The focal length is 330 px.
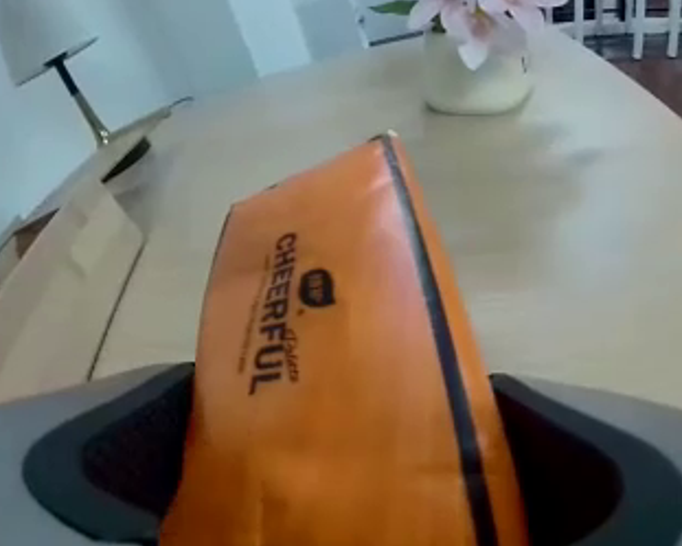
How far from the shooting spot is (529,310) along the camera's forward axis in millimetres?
144

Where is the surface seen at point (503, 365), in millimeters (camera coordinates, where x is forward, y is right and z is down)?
(134, 68, 41)

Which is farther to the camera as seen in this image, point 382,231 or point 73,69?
point 73,69

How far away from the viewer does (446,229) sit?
0.193 meters

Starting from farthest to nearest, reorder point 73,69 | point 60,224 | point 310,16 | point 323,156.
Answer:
1. point 310,16
2. point 73,69
3. point 323,156
4. point 60,224

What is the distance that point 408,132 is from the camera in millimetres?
280

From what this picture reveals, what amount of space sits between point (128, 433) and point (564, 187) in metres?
0.241

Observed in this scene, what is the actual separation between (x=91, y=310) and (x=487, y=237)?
0.272 m

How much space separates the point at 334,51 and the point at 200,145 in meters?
1.304

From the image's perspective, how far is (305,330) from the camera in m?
0.094

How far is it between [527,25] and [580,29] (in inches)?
105.72

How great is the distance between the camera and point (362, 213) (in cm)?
10.7

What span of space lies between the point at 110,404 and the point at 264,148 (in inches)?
12.95

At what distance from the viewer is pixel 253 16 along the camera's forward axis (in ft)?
2.860

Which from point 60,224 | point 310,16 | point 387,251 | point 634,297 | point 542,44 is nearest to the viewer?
point 387,251

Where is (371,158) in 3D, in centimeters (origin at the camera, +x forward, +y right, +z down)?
(11.7, 1.1, -4.2)

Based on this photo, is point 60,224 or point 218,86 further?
point 218,86

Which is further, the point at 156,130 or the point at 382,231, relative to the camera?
the point at 156,130

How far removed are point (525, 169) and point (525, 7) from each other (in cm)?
11.5

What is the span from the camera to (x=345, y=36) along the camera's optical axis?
1319mm

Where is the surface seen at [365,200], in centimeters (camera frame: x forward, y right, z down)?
(10.9, 0.8, -2.4)

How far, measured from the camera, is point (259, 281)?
108mm

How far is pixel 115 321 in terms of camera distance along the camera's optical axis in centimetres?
22.9
